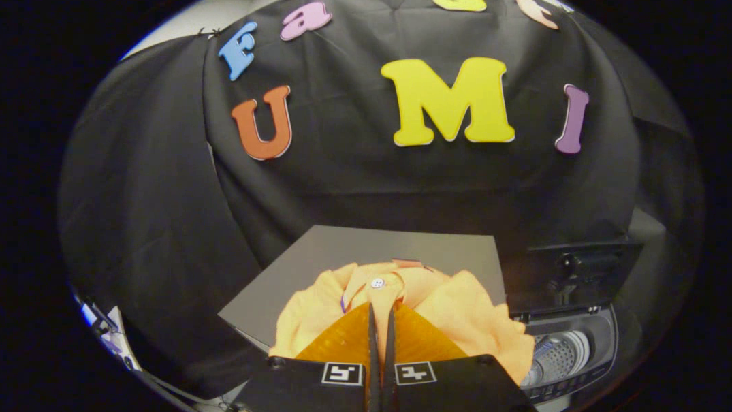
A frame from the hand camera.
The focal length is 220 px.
Range to point column 510, row 174 (millimeters)?
=> Approximately 553 mm.
Report the depth value at point column 296, row 159. Report lengths in millimeters.
=> I'd say 721 mm.
Tell me if point column 243, row 274 is farther away than point column 551, row 138.
=> Yes.
Depth of point column 225, row 105 from the viewer (millimeters)?
=> The camera is 674 mm from point column 225, row 105.
